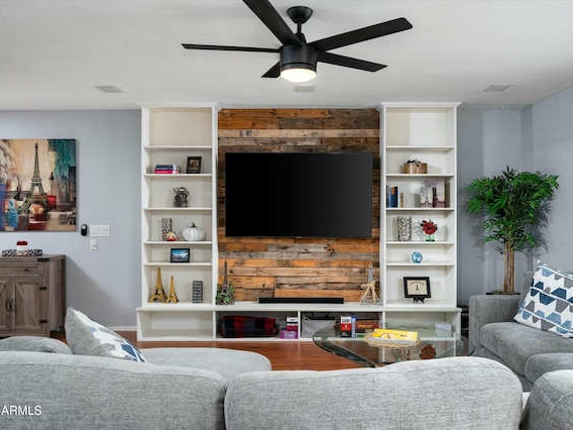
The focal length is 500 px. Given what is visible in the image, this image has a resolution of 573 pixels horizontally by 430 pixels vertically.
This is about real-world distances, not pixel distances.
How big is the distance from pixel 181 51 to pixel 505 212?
3432 mm

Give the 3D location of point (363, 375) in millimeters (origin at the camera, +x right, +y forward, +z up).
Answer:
(176, 1137, -366)

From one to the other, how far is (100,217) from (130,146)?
85 cm

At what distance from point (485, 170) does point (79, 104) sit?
442cm

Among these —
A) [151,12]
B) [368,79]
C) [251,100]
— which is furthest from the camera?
[251,100]

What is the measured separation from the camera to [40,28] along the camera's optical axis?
316 centimetres

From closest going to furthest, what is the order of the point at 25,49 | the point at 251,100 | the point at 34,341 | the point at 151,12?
1. the point at 34,341
2. the point at 151,12
3. the point at 25,49
4. the point at 251,100

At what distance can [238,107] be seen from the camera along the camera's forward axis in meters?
5.42

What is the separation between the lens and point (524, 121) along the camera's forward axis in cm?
539

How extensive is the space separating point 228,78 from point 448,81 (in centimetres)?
190

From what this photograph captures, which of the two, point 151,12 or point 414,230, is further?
point 414,230

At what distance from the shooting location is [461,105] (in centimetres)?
528

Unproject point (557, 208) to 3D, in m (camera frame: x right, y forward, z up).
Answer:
(2.57, 4.72, 0.06)

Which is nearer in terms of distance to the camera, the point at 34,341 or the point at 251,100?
the point at 34,341

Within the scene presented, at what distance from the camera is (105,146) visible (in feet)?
18.3

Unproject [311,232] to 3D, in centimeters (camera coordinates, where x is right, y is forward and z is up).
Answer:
(26, 531, -19)

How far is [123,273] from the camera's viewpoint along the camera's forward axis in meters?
5.58

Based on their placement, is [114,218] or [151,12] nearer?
[151,12]

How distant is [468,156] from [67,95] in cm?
420

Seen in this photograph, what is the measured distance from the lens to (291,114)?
547 cm

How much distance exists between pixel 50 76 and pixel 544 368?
420cm

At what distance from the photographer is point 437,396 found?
1.12m

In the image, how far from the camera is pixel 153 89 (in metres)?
4.67
